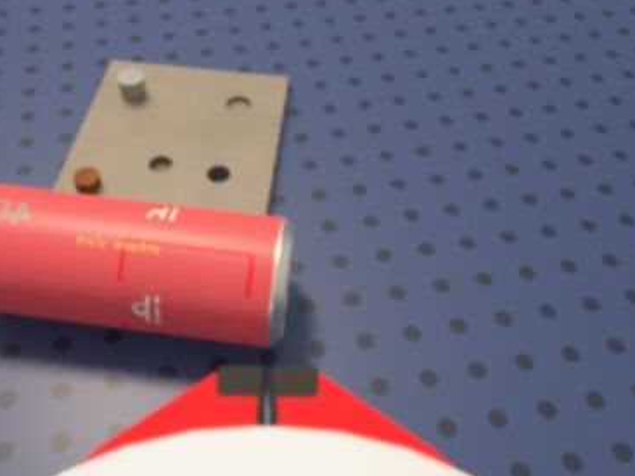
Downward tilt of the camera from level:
52 deg
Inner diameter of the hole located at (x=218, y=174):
12 mm
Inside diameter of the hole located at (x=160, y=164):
12 mm
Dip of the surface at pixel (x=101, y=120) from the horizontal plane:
0 deg
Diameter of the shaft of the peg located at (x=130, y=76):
14 mm
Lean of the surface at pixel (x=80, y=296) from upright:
21 deg
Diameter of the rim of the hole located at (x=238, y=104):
14 mm
